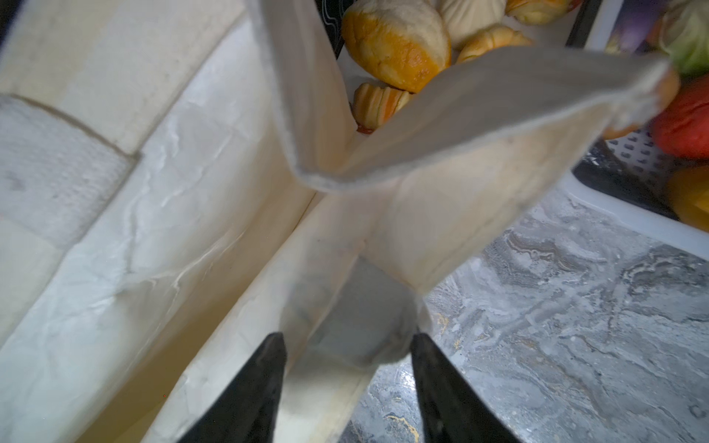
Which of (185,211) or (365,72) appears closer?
(185,211)

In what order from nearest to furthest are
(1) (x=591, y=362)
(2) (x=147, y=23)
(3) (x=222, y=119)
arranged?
(2) (x=147, y=23) < (3) (x=222, y=119) < (1) (x=591, y=362)

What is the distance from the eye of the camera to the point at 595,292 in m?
0.279

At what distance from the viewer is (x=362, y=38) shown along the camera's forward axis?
11.60 inches

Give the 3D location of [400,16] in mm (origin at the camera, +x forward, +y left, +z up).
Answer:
(274, -58, 198)

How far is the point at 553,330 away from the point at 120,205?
0.393 metres

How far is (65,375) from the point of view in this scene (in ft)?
0.340

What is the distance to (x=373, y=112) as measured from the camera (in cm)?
31.1

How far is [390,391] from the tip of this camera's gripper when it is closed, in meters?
0.270

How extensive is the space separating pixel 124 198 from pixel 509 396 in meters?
0.388

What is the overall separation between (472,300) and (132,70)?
0.342 metres

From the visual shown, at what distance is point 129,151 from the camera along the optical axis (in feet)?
0.260

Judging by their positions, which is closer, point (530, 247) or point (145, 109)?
point (145, 109)

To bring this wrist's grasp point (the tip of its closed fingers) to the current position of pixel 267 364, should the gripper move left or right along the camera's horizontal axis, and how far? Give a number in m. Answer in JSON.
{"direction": "left", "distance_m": 0.023}

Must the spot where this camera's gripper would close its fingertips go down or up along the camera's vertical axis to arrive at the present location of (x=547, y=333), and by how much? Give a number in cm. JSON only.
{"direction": "down", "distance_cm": 8.4}

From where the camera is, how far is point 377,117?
1.019ft

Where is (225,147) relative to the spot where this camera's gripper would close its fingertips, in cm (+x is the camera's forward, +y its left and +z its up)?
(0.3, 4.7, 7.3)

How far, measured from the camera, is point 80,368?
106mm

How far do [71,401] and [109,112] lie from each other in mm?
124

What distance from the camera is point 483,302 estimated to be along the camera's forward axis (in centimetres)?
29.7

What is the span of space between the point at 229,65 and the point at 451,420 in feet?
0.392

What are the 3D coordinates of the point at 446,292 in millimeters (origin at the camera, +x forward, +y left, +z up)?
(304, -121, -98)

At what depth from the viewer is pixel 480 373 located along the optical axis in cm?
29.1

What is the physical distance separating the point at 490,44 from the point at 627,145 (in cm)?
18.9

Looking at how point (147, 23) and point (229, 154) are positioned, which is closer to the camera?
point (147, 23)

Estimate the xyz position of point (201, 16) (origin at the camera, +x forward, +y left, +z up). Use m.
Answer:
(0.074, 0.044, 0.053)

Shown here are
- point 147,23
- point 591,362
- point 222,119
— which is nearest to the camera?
point 147,23
